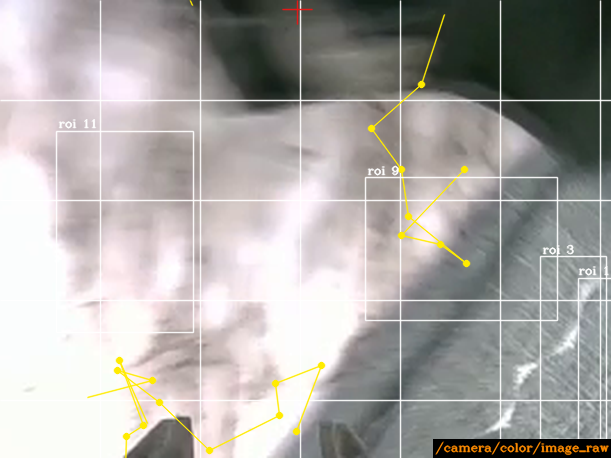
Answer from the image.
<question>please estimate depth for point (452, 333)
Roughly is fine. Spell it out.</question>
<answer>Eight inches.</answer>
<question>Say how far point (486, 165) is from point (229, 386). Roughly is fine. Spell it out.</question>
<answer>Three inches.</answer>
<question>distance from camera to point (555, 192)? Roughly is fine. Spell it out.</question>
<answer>Nine inches.</answer>
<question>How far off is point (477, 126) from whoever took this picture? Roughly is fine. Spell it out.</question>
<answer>Nine inches.</answer>
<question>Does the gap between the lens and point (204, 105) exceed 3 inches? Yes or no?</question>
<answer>Yes.</answer>
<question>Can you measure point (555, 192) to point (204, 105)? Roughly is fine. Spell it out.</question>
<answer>Three inches.</answer>
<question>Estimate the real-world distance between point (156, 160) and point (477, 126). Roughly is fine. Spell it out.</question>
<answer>Three inches.</answer>
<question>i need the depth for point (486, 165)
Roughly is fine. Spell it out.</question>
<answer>Nine inches.</answer>
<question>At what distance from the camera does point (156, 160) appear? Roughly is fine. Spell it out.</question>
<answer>Eight inches.</answer>
